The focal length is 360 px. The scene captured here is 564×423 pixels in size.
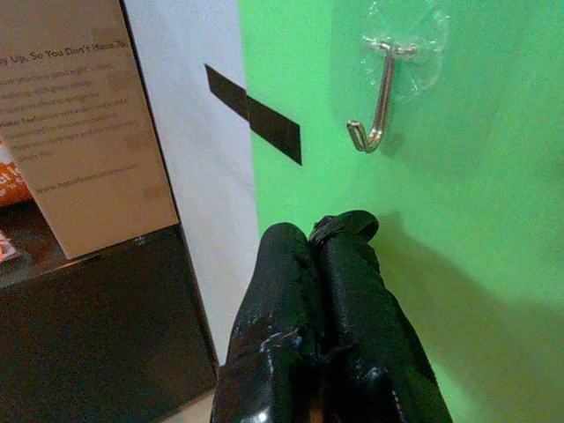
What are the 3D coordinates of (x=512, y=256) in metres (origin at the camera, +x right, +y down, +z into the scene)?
(0.052, 0.011, 0.080)

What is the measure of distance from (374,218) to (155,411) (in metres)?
0.863

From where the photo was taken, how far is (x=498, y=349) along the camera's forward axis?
90mm

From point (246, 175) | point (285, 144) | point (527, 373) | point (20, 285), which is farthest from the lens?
point (20, 285)

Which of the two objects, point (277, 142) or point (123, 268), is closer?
point (277, 142)

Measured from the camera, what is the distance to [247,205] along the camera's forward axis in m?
0.244

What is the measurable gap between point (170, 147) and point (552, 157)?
41.8 cm

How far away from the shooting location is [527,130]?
6.9 centimetres

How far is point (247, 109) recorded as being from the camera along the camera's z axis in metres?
0.194

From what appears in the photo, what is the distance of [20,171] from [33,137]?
0.150 ft

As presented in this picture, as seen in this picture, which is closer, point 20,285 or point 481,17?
point 481,17

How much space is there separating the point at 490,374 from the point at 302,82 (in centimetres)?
11.0

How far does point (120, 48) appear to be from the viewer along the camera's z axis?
412 mm

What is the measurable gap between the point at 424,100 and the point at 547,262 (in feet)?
0.146

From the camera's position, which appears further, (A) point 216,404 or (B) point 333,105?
(B) point 333,105

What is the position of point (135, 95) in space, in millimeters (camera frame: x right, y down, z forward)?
(-182, -138, 443)

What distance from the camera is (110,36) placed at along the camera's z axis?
1.319ft

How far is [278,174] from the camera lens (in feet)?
0.584

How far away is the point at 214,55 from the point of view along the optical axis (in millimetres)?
210

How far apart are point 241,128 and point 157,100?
0.813 ft

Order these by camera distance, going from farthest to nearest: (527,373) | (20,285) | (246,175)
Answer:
(20,285), (246,175), (527,373)

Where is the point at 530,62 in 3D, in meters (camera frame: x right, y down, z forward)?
(0.046, -0.026, 0.065)

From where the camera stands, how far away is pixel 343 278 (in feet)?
0.239
